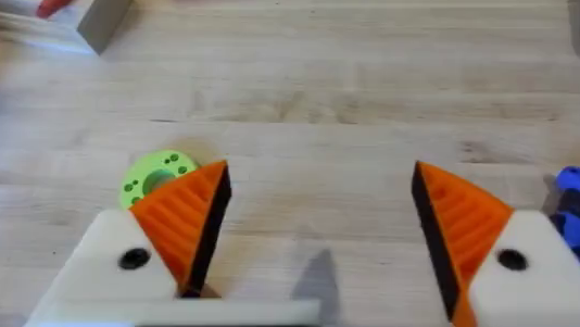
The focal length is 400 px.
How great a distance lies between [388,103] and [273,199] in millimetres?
178

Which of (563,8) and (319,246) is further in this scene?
(563,8)

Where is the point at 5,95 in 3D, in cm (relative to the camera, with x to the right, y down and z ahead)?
(-37.9, -9.2, 55.1)

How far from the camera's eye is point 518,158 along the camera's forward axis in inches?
16.50

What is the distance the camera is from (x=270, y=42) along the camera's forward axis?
1.738ft

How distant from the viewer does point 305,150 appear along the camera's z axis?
0.46 meters

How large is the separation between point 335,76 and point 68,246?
0.36 m

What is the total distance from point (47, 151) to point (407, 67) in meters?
0.46

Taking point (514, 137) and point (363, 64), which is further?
point (363, 64)

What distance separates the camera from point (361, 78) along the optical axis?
488mm

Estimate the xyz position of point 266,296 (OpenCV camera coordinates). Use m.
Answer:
(-0.023, 0.131, 0.398)

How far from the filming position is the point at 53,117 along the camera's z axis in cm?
52.5

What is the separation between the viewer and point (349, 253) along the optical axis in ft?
1.32

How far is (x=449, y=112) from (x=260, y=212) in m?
0.25

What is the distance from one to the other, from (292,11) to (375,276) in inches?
14.50

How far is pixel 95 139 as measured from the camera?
1.648 feet

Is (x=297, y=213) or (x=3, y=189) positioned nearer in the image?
(x=297, y=213)

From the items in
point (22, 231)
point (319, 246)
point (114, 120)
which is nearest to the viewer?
point (319, 246)

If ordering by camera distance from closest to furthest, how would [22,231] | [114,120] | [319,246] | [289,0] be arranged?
[319,246] → [22,231] → [114,120] → [289,0]

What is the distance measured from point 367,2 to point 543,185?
32.1 cm

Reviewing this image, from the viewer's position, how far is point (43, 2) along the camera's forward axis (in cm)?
52.1

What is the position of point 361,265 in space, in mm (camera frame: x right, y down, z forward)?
(71, 102, 397)

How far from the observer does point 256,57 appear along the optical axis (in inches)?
20.59
